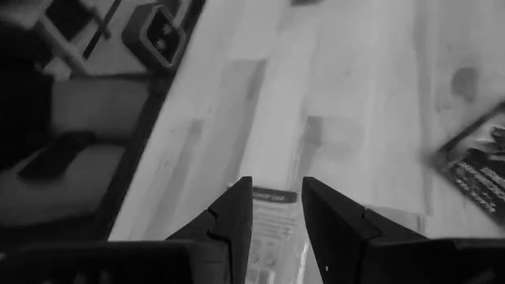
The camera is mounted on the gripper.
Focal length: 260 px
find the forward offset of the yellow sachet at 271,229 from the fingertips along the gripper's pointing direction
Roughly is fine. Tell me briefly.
The yellow sachet at 271,229 is 5 centimetres ahead.
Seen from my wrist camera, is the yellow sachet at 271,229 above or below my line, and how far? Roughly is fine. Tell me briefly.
Should be 6 centimetres down.
